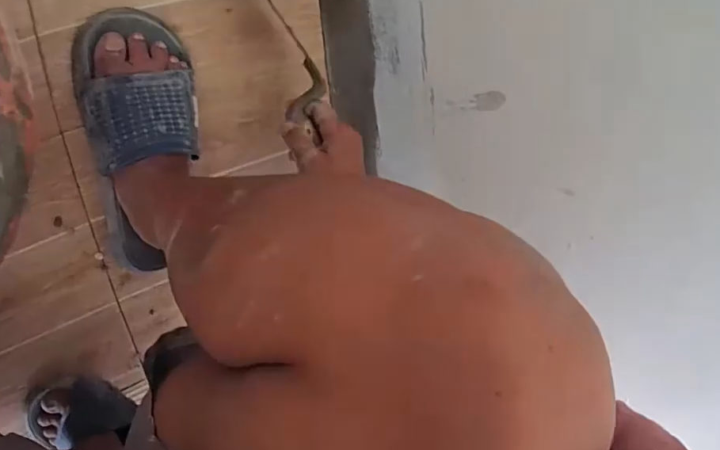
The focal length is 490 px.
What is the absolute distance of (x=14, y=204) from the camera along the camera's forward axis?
0.224 m

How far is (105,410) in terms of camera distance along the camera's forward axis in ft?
1.616

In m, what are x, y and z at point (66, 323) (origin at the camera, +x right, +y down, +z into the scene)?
(-0.315, 0.105, 0.451)

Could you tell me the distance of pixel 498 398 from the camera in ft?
0.397

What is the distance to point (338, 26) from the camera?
0.531 metres

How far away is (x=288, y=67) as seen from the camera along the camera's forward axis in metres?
0.530

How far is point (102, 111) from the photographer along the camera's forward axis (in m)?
0.377

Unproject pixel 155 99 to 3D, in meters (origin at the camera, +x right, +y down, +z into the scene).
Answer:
(-0.174, -0.113, 0.391)

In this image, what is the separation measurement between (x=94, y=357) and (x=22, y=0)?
15.54 inches

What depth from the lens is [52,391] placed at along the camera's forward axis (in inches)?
17.46

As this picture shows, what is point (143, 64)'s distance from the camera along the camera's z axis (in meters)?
0.394

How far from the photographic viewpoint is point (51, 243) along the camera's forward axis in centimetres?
41.9

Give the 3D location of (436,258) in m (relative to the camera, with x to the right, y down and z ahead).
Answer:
(0.024, 0.010, 0.147)
